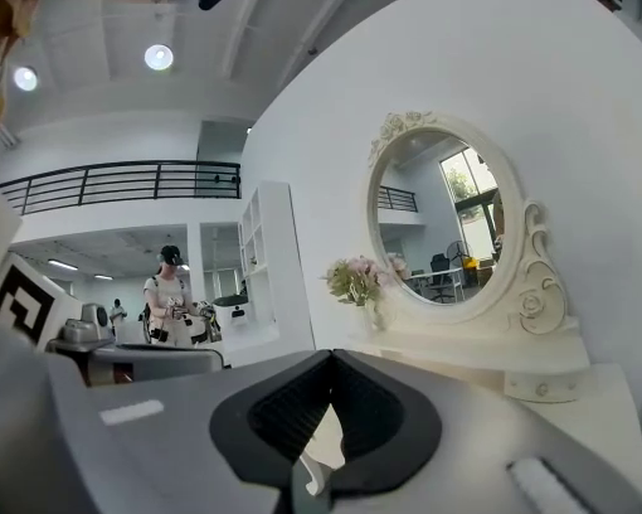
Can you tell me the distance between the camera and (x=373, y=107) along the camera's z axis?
63.1cm

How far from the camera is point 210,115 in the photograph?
3.13m

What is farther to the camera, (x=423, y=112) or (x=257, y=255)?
(x=257, y=255)

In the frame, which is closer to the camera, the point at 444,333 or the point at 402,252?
the point at 444,333

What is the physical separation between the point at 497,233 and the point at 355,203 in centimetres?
54.8

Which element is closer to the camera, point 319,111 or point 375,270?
point 375,270

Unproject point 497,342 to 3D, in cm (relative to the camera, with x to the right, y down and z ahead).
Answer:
(44.4, 21.5, 34.3)

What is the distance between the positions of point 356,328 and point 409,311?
0.20 m

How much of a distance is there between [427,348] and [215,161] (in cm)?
437.1

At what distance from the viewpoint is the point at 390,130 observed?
0.53 meters

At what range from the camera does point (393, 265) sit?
2.190ft

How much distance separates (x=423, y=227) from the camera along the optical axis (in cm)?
55.6

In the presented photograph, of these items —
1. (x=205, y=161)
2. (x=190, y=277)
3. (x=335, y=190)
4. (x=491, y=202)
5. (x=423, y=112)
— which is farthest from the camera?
(x=205, y=161)

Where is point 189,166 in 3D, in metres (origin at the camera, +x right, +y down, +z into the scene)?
(-2.566, -1.744, 3.108)

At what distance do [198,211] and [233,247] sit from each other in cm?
126.4

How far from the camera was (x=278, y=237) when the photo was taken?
129.3 cm

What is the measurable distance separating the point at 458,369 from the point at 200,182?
421.1 centimetres

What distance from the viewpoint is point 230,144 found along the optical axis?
12.185 feet

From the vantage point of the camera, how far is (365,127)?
0.69 meters

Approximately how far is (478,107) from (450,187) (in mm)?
235

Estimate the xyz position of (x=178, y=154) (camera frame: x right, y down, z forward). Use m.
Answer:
(-2.872, -2.045, 3.055)

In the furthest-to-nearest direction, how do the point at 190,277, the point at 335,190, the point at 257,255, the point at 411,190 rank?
1. the point at 190,277
2. the point at 257,255
3. the point at 335,190
4. the point at 411,190

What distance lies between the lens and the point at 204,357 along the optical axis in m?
0.14
